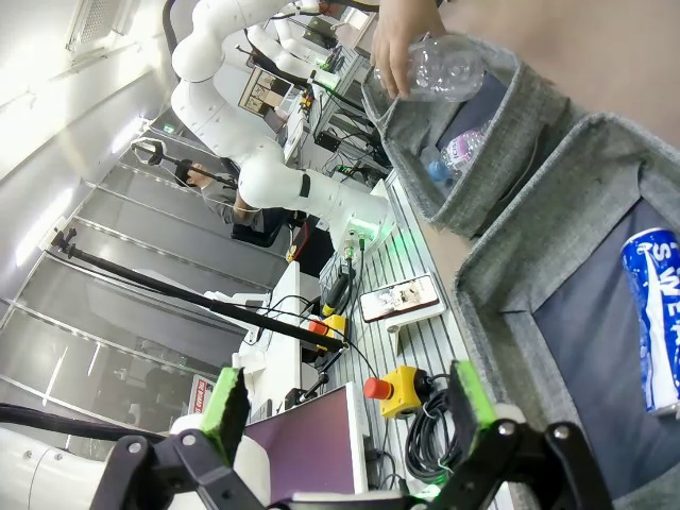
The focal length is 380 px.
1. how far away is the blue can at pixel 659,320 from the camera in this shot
7.4 in
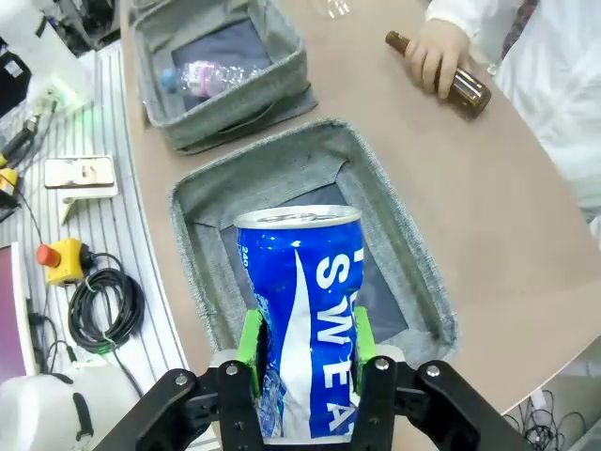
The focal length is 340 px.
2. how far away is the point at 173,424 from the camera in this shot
3.4 in
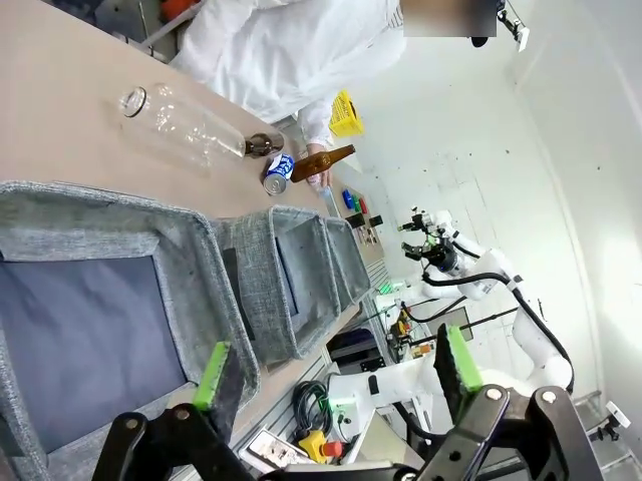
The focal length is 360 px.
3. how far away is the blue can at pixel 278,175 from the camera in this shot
31.1 in
